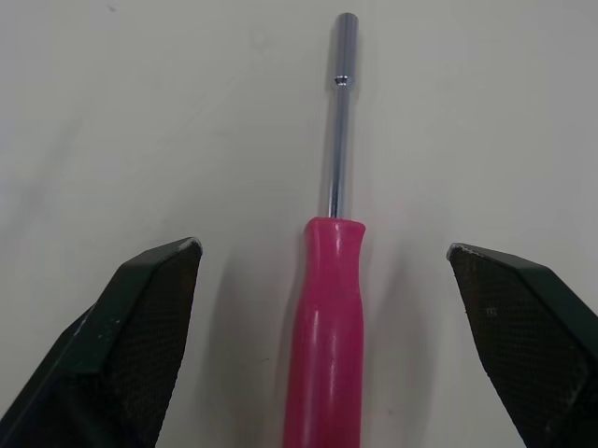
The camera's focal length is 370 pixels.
Question: Distance of the screwdriver at pixel (325,327) from the lens in cm? Return JSON.
Answer: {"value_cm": 10.2}

Question: In this picture, how far from the camera is the spot at (33,227) in cm? Return JSON.
Answer: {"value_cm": 11.4}

Question: How far is the screwdriver at pixel (325,327) from the spot at (381,410) in cm? Return JSON.
Answer: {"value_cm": 3.3}

Question: How distant is the spot at (133,303) from the spot at (514,333) in cm? Return JSON.
Answer: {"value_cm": 7.3}

